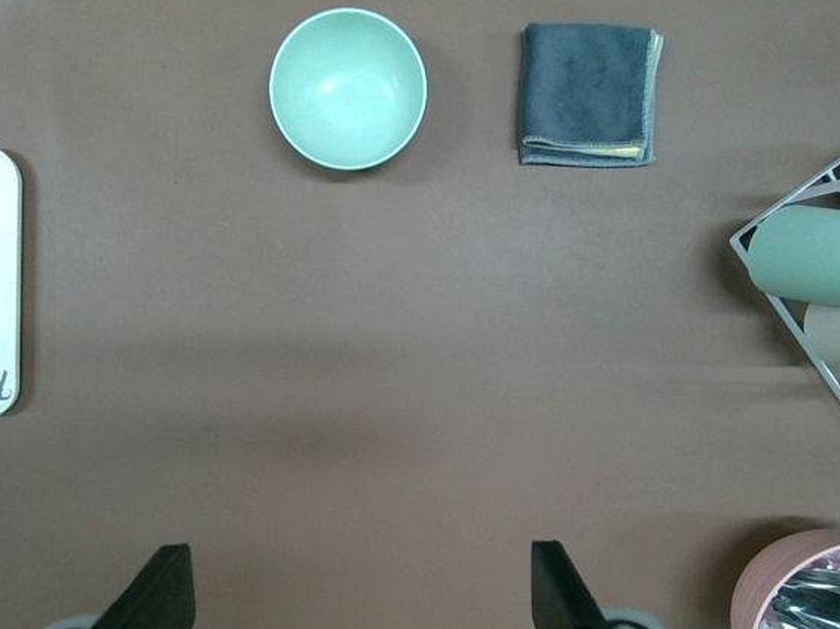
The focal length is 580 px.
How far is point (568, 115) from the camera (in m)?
0.53
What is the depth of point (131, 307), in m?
0.57
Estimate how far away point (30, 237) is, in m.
0.56
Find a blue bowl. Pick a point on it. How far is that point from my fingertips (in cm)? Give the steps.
Where the fingertips would meet: pixel (364, 550), depth ≈ 16.4 cm
Blue bowl: pixel (347, 78), depth ≈ 53.5 cm
Forward = object depth − fingertip depth = 53.5 − 16.4 = 37.1 cm
Right of the fingertips ≈ -4.1 cm
Down from the fingertips ≈ -30.6 cm
Distance = √(forward² + right² + down²) = √(37.1² + (-4.1)² + (-30.6)²) = 48.3 cm
